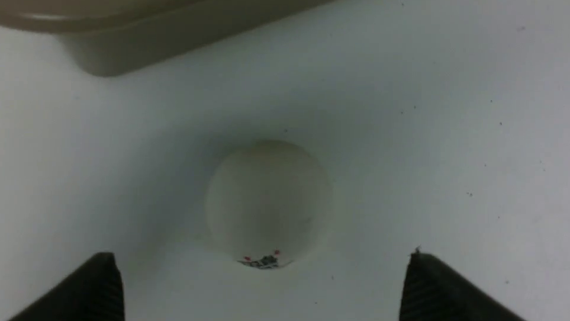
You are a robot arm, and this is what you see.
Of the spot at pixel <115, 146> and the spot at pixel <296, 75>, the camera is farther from the spot at pixel <296, 75>.
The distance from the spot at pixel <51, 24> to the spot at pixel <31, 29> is 0.5 centimeters.
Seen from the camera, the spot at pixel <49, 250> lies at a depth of 16.8 centimeters.
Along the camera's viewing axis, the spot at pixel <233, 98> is 20.6 centimeters out.
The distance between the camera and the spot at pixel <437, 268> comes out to 10.9 centimeters.
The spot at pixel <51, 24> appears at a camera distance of 10.1 centimeters.
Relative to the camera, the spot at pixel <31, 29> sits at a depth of 10.2 centimeters.
